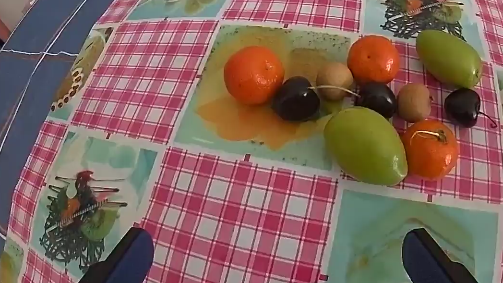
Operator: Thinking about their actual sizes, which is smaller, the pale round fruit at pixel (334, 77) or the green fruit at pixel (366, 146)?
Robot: The pale round fruit.
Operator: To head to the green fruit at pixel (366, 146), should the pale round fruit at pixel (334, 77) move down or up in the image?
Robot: Down.
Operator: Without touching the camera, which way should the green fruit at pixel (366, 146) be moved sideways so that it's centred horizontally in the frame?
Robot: Left.
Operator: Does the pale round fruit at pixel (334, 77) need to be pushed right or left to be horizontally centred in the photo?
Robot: Left.
